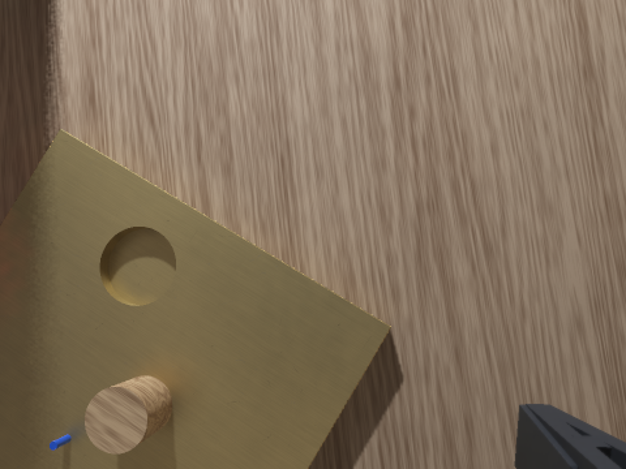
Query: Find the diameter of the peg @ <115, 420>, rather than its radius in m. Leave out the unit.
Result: 0.03
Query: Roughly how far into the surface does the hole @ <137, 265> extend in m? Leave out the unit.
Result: 0.01
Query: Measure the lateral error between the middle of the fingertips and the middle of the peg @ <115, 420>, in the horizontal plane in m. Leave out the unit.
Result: 0.09
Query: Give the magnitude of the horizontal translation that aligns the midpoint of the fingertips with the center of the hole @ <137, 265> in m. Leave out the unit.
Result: 0.10
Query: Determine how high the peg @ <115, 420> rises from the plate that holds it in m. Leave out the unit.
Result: 0.04
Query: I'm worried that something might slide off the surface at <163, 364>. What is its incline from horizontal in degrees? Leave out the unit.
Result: 0
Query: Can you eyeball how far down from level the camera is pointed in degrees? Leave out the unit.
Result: 83
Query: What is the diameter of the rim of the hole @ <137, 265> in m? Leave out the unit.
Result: 0.04
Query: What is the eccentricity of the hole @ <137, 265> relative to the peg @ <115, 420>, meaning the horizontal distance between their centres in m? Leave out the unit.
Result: 0.07
